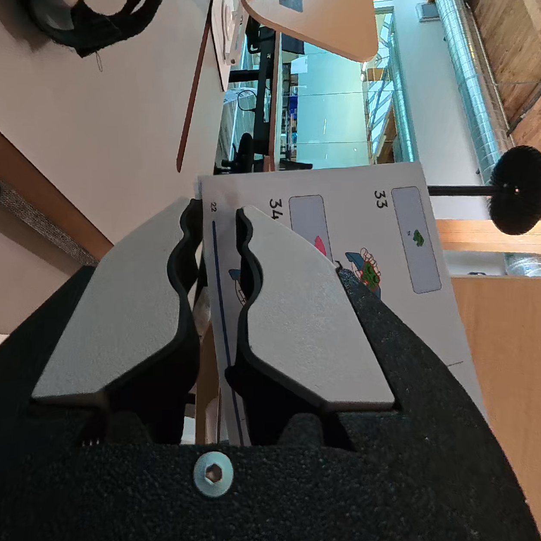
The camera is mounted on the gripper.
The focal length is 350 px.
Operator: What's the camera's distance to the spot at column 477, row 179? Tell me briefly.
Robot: Looks like 421 cm.
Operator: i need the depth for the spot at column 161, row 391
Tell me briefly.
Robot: Around 7 cm.
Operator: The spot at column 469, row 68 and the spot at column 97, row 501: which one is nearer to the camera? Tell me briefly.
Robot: Going with the spot at column 97, row 501.
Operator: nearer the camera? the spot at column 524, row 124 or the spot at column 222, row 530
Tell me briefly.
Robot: The spot at column 222, row 530 is nearer the lens.
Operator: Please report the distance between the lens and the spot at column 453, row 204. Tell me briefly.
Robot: It's roughly 405 cm from the lens.
